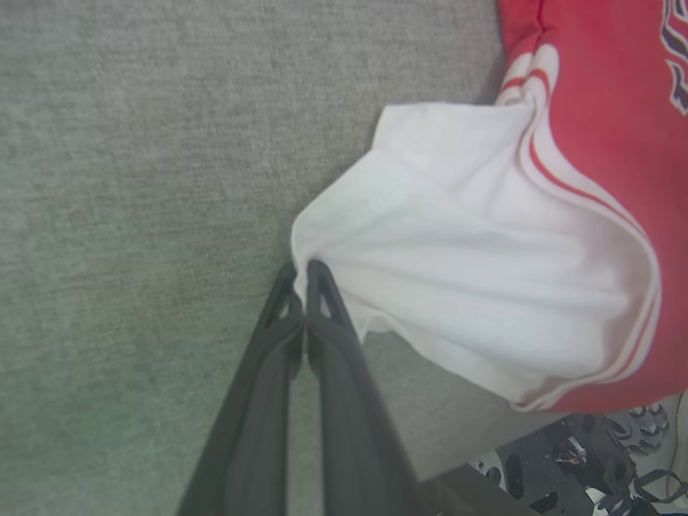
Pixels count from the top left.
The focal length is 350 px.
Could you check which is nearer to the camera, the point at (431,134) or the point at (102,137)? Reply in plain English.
The point at (102,137), by the look of it.
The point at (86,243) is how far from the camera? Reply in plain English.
8.1 centimetres, roughly.
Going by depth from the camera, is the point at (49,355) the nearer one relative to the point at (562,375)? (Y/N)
Y
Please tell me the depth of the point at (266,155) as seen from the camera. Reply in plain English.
Looks like 9.5 centimetres.
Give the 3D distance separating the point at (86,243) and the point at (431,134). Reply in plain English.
I get 10.0 centimetres.
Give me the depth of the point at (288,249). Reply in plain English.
Approximately 10.2 centimetres.
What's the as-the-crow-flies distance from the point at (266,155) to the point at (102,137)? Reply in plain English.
Roughly 4.0 centimetres.
